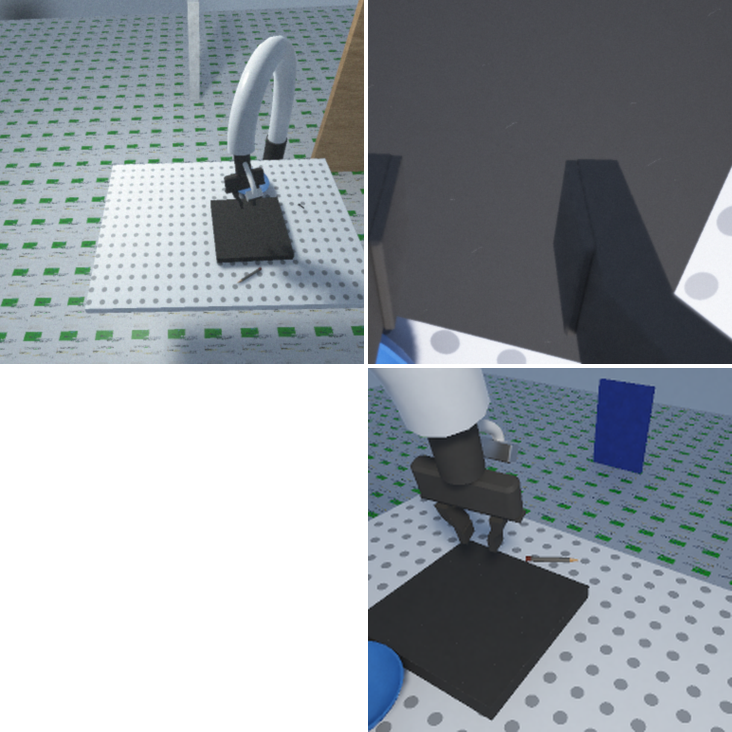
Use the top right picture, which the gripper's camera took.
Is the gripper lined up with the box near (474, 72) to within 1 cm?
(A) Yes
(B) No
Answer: (B)
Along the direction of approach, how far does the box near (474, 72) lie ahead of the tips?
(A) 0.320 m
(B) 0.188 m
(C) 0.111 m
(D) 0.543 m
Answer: (C)
